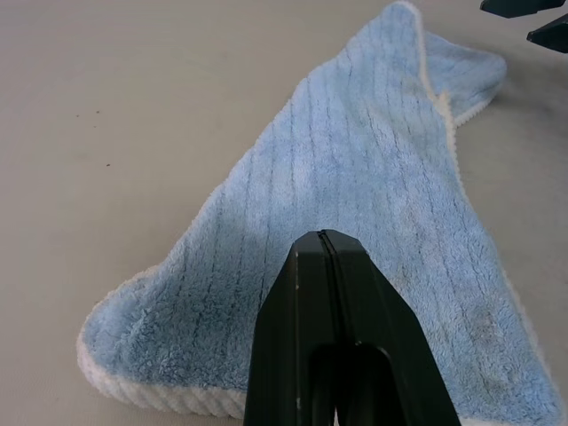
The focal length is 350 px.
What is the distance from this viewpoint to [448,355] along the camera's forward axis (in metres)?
0.11

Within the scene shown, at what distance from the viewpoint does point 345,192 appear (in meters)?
0.14

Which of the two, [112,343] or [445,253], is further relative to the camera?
[445,253]

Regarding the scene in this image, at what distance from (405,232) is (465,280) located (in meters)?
0.03

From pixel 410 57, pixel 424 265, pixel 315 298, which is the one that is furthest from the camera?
pixel 410 57

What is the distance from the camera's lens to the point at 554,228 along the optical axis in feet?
0.67

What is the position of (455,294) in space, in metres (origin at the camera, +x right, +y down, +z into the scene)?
(0.059, 0.028, 0.120)

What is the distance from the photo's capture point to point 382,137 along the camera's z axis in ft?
0.57

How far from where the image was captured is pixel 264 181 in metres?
0.14

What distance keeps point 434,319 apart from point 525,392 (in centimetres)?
3.1

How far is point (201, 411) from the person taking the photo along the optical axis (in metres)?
0.09

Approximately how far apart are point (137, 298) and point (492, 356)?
107 millimetres

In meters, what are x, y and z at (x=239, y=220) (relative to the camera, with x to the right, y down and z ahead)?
(-0.015, 0.002, 0.121)

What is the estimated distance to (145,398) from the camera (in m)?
0.09

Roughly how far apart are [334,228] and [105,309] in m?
0.08

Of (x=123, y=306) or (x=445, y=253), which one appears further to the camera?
(x=445, y=253)

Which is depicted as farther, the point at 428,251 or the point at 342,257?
the point at 428,251

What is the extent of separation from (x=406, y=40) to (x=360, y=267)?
254mm

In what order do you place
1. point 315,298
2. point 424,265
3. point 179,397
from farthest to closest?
point 424,265
point 179,397
point 315,298

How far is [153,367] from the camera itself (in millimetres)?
86

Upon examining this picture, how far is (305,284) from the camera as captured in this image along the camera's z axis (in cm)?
6.6

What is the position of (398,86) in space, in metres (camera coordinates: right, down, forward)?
(0.076, -0.084, 0.230)
